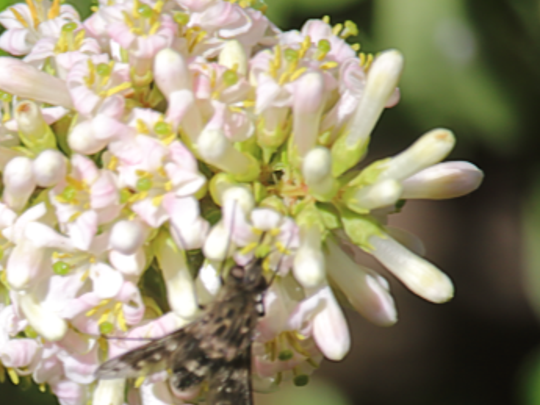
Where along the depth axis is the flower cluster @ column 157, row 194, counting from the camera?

11.1 centimeters.

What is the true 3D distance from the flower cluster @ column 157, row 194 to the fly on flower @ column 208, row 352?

1.3 centimeters.

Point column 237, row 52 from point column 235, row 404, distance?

2.7 centimeters.

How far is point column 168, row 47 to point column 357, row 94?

1.6 centimeters.

